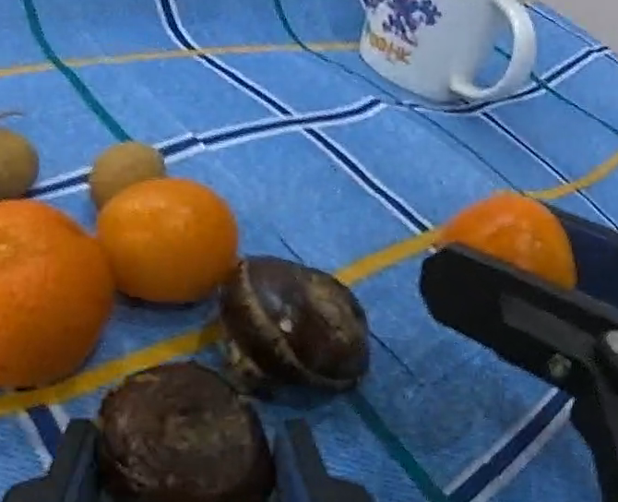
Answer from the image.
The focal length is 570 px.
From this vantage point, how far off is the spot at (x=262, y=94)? Estimated at 260 millimetres.
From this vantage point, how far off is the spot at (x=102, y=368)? Estimated at 135 millimetres.
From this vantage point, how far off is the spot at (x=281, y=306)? Estimated at 134 millimetres.
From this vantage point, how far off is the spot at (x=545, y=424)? Estimated at 166 millimetres.
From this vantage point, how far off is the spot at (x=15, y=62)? Estimated at 221 millimetres.
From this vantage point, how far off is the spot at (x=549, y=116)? Estimated at 352 millimetres.
